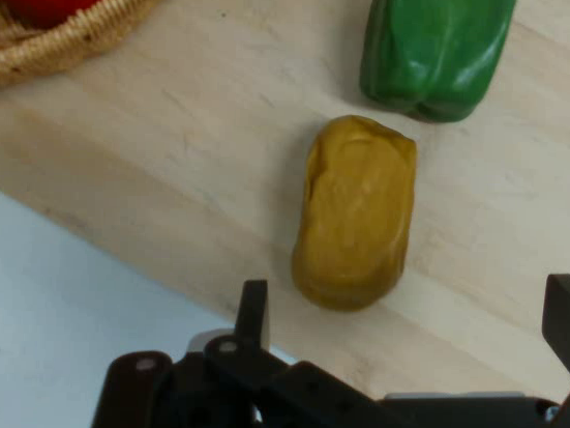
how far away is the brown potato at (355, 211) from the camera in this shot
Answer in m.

Approx. 0.277 m.

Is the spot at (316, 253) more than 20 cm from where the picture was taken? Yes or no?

Yes.

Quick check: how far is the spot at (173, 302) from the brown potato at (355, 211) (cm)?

Approx. 10.7 cm.

